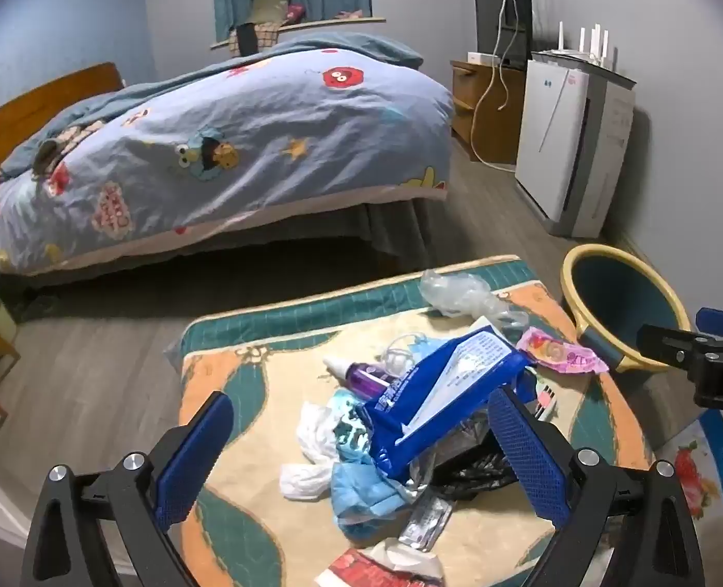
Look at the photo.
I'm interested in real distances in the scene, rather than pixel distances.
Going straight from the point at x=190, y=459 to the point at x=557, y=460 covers 10 centimetres.
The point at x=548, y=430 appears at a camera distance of 7 centimetres.
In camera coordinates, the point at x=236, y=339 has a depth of 39 centimetres.
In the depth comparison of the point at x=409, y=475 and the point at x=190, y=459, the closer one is the point at x=190, y=459.
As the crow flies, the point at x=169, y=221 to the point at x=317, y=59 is 48 centimetres.
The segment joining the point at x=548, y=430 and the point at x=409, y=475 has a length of 18 centimetres.
